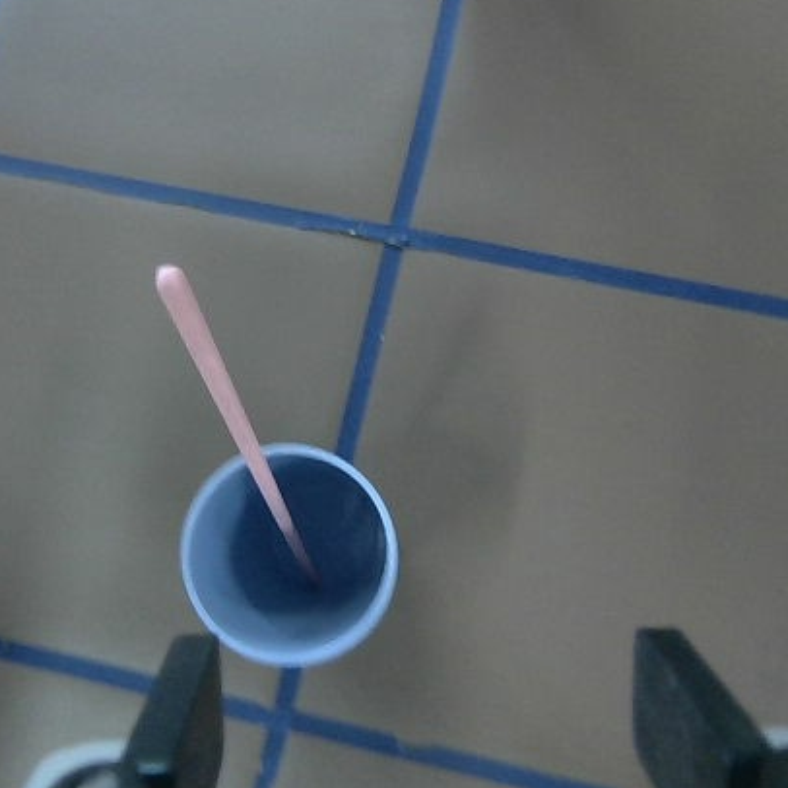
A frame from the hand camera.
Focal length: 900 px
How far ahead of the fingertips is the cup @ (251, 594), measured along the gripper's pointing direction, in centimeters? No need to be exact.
About 22 centimeters along the axis.
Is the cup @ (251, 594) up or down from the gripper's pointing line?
The gripper should go down.
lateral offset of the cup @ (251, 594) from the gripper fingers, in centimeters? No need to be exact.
About 6 centimeters to the left.
